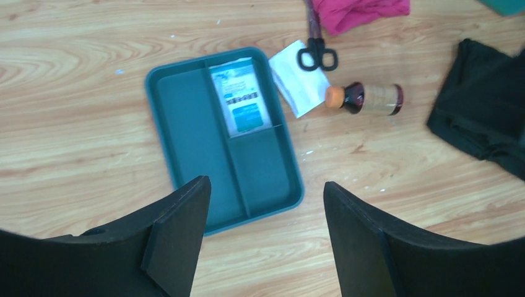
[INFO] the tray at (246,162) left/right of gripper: Left
